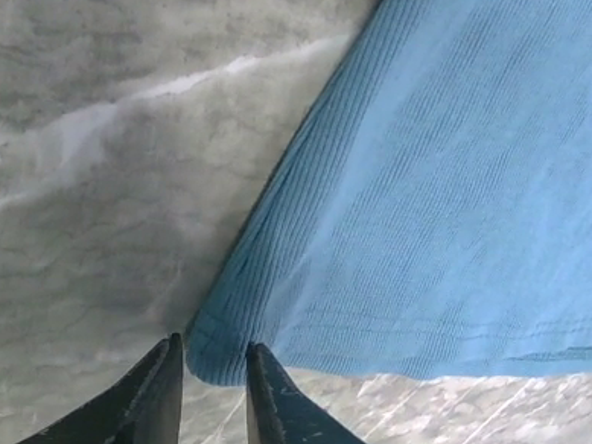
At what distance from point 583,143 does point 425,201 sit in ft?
0.21

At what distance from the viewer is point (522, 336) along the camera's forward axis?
25.8cm

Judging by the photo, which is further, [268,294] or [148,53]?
[268,294]

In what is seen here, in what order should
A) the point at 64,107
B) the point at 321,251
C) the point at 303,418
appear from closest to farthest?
the point at 303,418, the point at 64,107, the point at 321,251

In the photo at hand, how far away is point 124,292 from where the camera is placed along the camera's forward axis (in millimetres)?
143

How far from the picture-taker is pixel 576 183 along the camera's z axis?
0.22 metres

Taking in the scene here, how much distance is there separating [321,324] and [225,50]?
92 millimetres

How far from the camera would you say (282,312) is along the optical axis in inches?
6.64

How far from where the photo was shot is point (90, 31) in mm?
110

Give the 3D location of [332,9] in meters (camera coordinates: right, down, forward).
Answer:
(0.008, -0.046, 0.135)

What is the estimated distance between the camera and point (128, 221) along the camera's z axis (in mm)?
134

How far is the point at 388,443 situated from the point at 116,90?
0.20 meters

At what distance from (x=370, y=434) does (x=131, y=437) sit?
0.594 feet

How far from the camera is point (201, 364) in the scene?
163 millimetres

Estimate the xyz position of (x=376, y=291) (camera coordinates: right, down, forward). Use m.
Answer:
(0.025, 0.022, 0.192)

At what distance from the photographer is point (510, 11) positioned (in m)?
0.16

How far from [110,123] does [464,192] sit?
114 millimetres

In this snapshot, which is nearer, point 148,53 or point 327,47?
point 148,53

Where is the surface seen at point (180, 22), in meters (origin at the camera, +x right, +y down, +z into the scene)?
(-0.023, -0.039, 0.118)

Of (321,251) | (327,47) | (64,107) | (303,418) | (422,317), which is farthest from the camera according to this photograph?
(422,317)

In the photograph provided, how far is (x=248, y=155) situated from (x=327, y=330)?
2.79 inches

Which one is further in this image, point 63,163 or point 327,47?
point 327,47

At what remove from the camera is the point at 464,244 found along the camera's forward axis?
203 millimetres
